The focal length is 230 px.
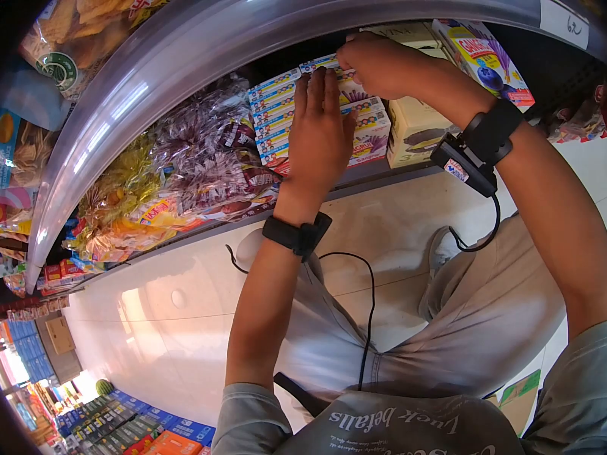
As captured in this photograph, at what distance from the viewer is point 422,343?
0.277 meters

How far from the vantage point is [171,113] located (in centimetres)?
31.4

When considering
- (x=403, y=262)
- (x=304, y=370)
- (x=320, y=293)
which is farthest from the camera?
(x=403, y=262)

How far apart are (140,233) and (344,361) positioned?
21.09 inches

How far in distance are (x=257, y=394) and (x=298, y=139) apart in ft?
0.948

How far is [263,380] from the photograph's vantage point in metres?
0.233

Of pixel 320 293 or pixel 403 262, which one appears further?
pixel 403 262

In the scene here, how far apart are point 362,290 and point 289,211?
0.449 m

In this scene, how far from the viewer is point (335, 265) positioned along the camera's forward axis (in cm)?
64.6

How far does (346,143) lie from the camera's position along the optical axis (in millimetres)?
259

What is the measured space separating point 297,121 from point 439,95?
0.166 meters

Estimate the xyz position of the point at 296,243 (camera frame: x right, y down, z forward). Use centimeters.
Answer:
(-0.8, 1.7, 24.9)

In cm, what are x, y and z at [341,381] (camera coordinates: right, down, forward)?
(5.4, 24.0, 30.5)

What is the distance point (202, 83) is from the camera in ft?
0.360

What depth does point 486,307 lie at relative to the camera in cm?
19.8

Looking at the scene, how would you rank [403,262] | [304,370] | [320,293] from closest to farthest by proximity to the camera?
[304,370] → [320,293] → [403,262]

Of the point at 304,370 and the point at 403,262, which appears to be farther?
the point at 403,262

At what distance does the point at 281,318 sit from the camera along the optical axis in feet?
0.874

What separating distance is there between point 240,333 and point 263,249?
102 mm

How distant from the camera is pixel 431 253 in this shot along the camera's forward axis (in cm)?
56.1

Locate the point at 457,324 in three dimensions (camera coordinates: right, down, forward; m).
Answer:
(0.195, 0.124, 0.232)

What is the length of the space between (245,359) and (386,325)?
49.2cm
